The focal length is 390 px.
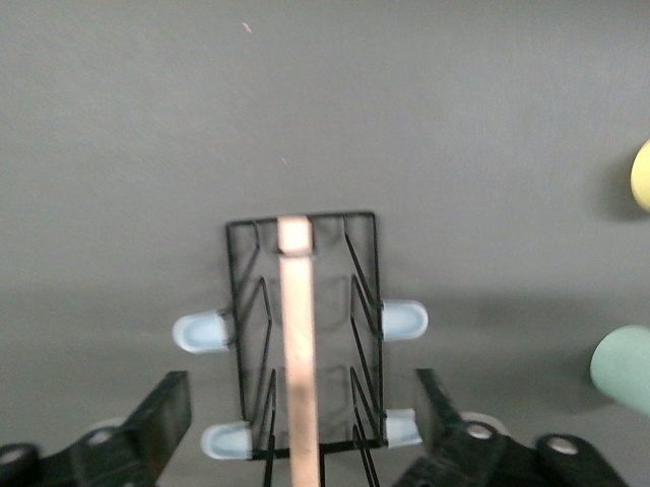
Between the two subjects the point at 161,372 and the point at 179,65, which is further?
the point at 161,372

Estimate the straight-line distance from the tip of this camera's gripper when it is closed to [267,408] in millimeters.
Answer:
231

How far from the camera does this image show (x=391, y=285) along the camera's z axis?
36.5 cm

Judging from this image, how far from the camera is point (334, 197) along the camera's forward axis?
1.155 feet

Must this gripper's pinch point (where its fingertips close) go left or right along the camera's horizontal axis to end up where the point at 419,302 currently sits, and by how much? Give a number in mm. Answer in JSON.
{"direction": "right", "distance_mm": 96}

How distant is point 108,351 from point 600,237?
472mm

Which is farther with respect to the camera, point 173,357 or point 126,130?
point 173,357

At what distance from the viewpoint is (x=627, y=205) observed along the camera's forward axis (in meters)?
0.37

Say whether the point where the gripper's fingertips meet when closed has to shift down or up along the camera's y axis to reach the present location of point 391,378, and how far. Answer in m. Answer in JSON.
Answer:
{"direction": "down", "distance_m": 0.063}

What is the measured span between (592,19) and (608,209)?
0.556ft

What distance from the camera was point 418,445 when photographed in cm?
38.9

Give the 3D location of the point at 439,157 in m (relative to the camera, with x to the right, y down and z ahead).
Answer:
(0.100, -0.081, 0.353)

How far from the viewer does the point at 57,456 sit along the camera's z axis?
0.351ft

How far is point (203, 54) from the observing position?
330mm

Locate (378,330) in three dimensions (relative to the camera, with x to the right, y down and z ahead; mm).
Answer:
(47, 77, 369)

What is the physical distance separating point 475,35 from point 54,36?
1.166 ft

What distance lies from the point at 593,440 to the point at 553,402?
0.06m

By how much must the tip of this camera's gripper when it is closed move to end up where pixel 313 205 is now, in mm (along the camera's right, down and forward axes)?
(-3, -100, 188)

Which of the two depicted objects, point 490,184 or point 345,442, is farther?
point 345,442

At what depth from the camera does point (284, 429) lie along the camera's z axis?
37.7 cm

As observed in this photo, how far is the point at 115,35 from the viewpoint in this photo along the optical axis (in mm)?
325

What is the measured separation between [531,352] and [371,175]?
0.23 meters

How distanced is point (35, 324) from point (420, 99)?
0.40 m

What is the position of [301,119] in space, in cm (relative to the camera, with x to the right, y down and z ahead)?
(-2.3, -11.2, 34.2)

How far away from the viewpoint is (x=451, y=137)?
0.35 meters
